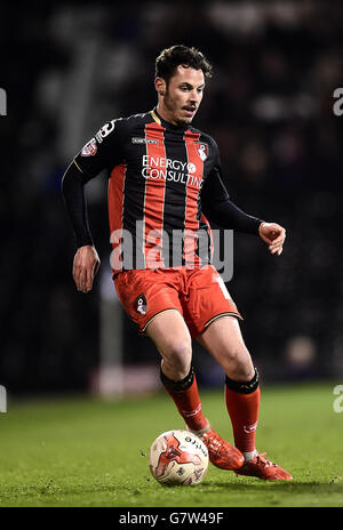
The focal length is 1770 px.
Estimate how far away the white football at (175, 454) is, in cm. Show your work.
Opposite edges: (148, 457), (208, 457)
Physical size ≈ 31.6 cm
Size in pixels = 208 − 148 = 60 px
Depth = focal length × physical size / size in pixels = 1770 × 31.6 / 60 = 932.2 cm
